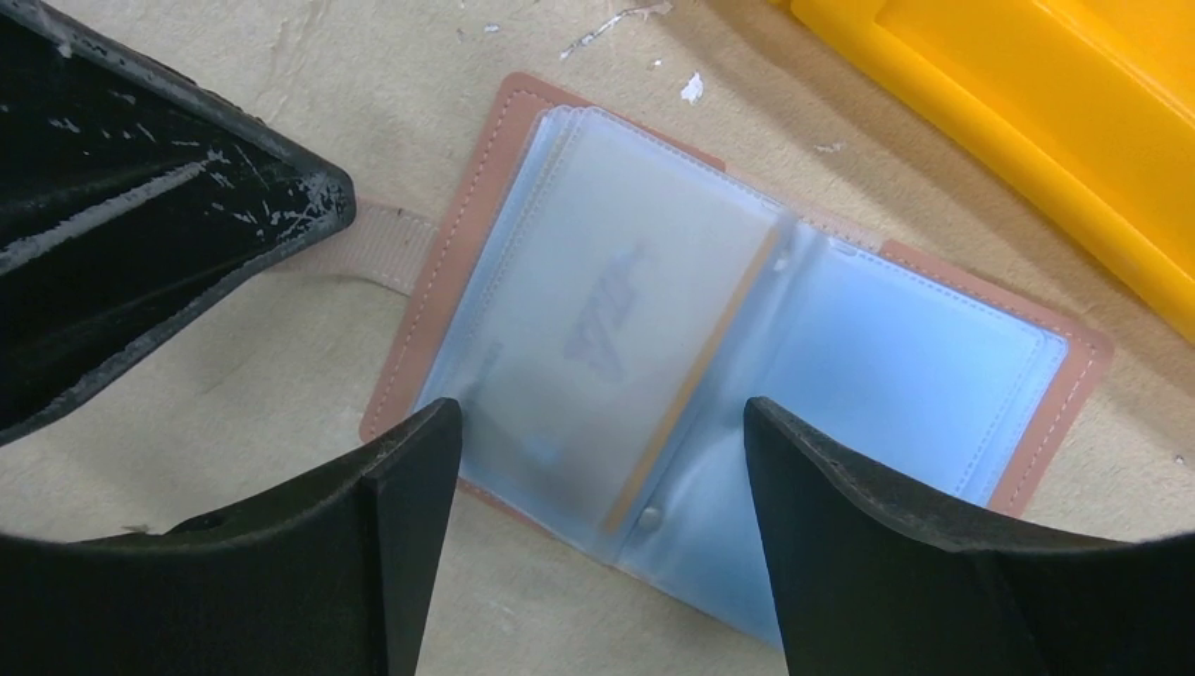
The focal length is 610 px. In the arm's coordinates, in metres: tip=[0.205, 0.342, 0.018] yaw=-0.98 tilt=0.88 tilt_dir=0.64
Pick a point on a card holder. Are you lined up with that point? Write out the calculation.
Card holder: at (636, 296)
Going straight down, the gripper lands at: (603, 409)
Error right in the image ≈ 0.008 m
Error up in the image ≈ 0.028 m
Image right, in the arm's axes = (cos(yaw), sin(yaw)) = (cos(-0.98), sin(-0.98)) = (0.557, -0.830)
Image up, in the arm's axes = (-sin(yaw), cos(yaw)) = (0.830, 0.557)
Move = error right * image right + error up * image up = 0.008 * (0.557, -0.830) + 0.028 * (0.830, 0.557) = (0.028, 0.009) m
Goal = tip + move = (0.205, 0.342) + (0.028, 0.009) = (0.233, 0.351) m
Distance to move = sqrt(0.028^2 + 0.009^2) = 0.029 m
Lined up (within 0.02 m)? 0.029 >= 0.02, so no
